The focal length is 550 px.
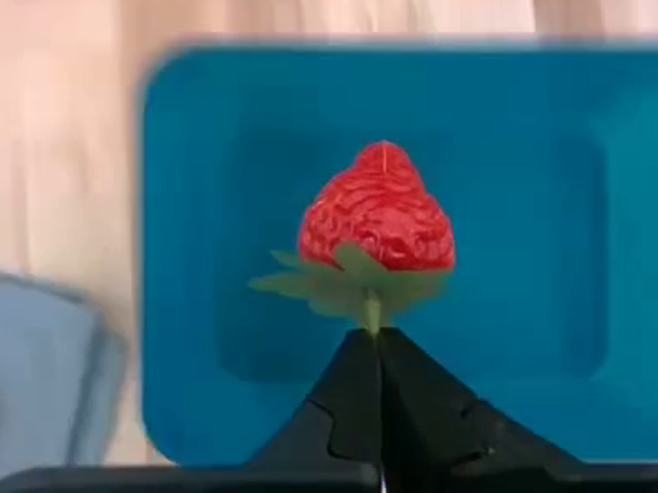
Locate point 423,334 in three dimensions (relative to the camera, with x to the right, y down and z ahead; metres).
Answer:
(0.039, 0.037, 0.227)

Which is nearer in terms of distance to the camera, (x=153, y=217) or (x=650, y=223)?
(x=153, y=217)

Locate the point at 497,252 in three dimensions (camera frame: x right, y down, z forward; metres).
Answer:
(0.070, 0.003, 0.229)

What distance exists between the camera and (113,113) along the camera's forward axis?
22.5 centimetres

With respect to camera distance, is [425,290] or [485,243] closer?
[425,290]

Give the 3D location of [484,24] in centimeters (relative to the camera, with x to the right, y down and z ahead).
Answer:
(6.5, -9.4, 23.1)

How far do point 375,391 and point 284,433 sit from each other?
1.7 cm

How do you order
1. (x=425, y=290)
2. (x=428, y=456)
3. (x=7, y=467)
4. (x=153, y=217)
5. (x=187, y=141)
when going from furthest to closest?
(x=7, y=467) > (x=187, y=141) > (x=153, y=217) > (x=425, y=290) > (x=428, y=456)

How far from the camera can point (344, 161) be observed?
22.6 centimetres

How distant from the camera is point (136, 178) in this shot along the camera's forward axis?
0.225 m

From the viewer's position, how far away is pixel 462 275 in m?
0.228

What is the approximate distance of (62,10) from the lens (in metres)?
0.225

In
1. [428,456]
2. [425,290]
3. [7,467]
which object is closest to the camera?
[428,456]

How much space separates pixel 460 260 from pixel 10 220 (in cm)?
18.8

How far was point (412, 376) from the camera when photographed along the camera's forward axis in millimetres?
82

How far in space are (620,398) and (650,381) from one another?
0.013m

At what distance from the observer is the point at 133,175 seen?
22.5 centimetres

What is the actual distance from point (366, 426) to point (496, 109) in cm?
17.6

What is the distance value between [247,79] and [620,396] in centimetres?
17.5

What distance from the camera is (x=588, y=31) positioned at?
0.233 m

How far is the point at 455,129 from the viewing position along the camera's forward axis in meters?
0.227

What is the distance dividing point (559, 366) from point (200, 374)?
14.7cm

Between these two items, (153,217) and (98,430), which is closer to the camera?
(153,217)
